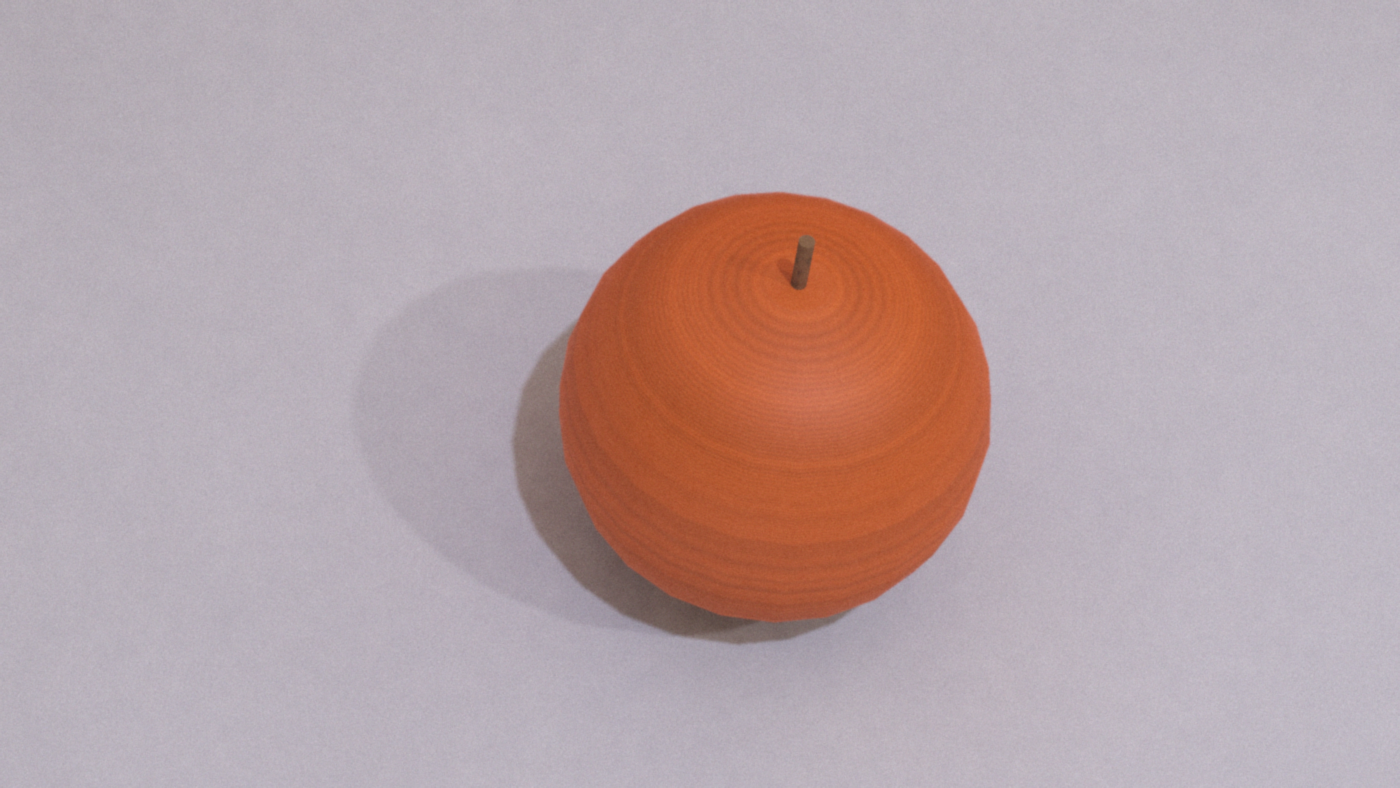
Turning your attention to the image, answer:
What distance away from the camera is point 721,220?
0.932 feet

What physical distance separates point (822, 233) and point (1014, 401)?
0.082 metres

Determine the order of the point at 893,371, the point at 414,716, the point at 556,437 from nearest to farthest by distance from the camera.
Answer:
the point at 893,371 < the point at 414,716 < the point at 556,437

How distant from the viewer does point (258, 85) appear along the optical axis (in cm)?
37.8

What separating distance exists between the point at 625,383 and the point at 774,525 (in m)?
0.032

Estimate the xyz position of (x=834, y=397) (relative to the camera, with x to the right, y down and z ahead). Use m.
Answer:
(0.020, 0.001, 0.266)

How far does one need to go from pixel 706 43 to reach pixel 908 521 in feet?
0.518

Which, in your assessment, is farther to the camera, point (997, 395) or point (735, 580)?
point (997, 395)

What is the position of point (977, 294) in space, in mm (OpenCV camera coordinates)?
(56, -20, 360)

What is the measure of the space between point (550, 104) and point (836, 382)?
14.0 cm

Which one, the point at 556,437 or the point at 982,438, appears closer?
the point at 982,438

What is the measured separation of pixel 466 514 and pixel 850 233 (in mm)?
91

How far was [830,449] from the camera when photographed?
0.265 meters

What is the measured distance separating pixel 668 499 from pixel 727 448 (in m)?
0.013

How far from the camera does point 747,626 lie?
1.027 ft

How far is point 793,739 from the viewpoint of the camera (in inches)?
11.87

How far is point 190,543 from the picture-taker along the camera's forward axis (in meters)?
0.314

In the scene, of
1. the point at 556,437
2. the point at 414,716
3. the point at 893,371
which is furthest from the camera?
the point at 556,437

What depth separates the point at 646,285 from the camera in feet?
0.912

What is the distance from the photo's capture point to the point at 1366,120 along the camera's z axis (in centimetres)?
39.8

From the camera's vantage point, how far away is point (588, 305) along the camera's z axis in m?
0.290

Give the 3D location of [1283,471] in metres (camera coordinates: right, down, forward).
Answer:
(0.112, 0.015, 0.341)
